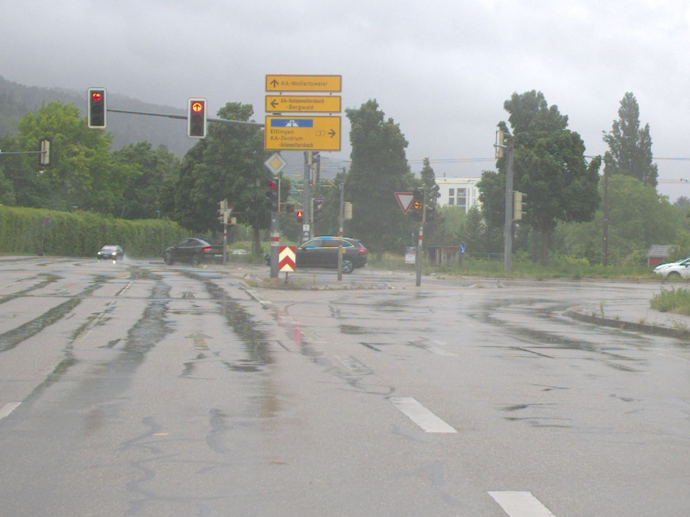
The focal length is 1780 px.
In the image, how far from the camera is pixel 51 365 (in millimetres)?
20189

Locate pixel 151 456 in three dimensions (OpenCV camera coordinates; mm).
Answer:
(-1315, 1338, 12140)

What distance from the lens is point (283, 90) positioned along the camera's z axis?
60.3 m

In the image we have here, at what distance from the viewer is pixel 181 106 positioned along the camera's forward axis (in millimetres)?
59949

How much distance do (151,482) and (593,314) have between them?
2956cm

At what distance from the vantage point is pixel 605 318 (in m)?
37.7

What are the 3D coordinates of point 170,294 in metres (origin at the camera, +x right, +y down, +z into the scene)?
(-5.87, 1.19, 60.03)

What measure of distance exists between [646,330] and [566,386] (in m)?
15.4

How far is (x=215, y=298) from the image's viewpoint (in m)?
60.2

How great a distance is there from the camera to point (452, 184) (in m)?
60.1

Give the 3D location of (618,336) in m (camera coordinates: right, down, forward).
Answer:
(5.62, 1.60, 36.49)

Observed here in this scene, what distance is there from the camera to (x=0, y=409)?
1531 cm

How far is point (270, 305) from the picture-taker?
60392 millimetres

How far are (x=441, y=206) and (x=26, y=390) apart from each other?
142ft

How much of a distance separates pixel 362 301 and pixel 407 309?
1.55 meters

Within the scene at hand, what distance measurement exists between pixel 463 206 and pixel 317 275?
867 cm

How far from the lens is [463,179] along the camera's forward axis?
197 feet
